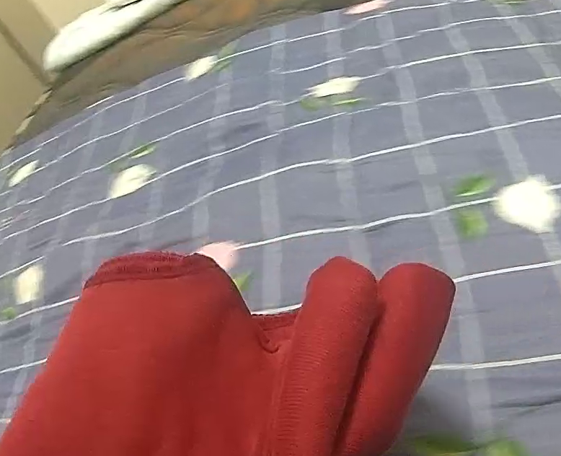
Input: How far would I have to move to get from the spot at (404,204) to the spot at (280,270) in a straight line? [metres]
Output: ~0.108 m.
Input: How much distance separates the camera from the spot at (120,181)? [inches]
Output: ~23.9 in.
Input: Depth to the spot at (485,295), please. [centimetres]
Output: ~32.6 cm.
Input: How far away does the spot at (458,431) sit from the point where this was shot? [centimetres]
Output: ~26.8 cm.
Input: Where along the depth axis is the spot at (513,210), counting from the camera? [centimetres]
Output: ~36.1 cm.
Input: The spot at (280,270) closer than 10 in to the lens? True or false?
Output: False.
